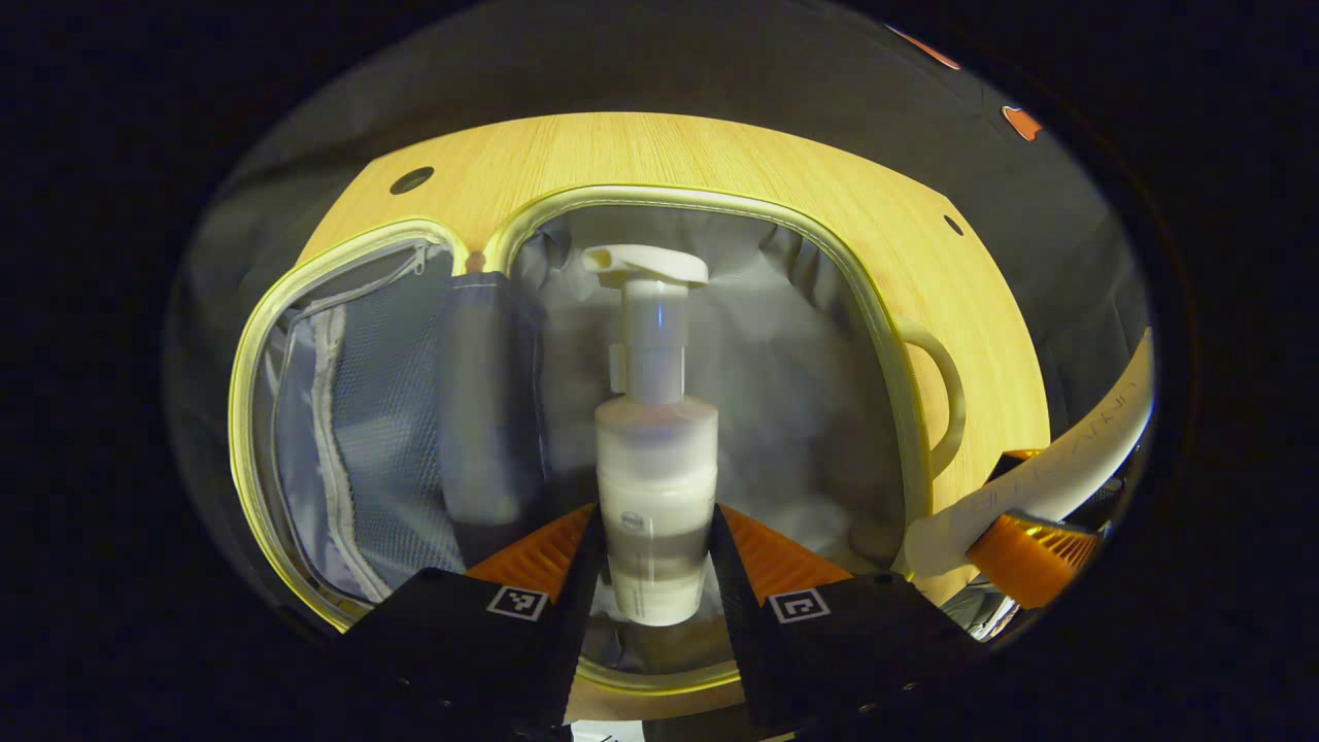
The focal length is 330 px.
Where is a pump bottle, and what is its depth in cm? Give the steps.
Position in the image: (652, 464)
Opposite edges: (595, 438), (717, 430)
Apparent span = √((717 − 595)² + (438 − 430)²) = 122 px
Physical span ≈ 4.1 cm
Distance from the camera = focal length × physical span / apparent span = 330 × 4.1 / 122 = 11.1 cm
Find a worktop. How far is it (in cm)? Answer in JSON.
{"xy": [660, 156], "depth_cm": 30.4}
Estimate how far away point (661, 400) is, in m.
0.112
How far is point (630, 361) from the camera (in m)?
0.110
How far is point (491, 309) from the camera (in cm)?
14.5
